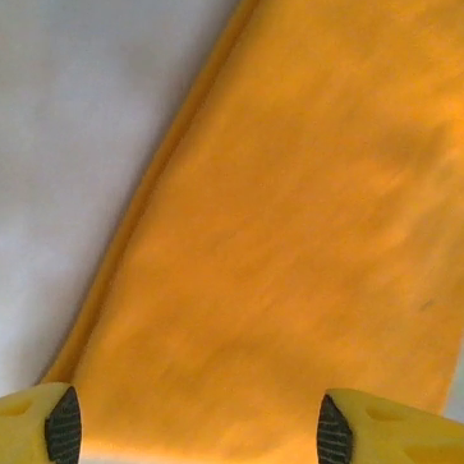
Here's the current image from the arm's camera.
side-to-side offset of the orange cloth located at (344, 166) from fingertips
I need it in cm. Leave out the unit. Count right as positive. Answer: 5.6
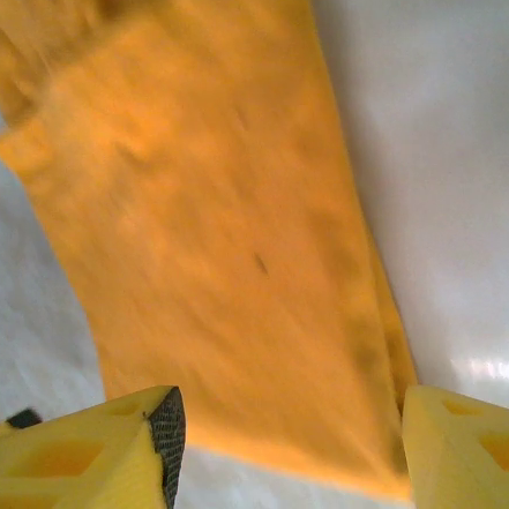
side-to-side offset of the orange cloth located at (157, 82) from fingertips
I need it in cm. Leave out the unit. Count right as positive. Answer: -5.3
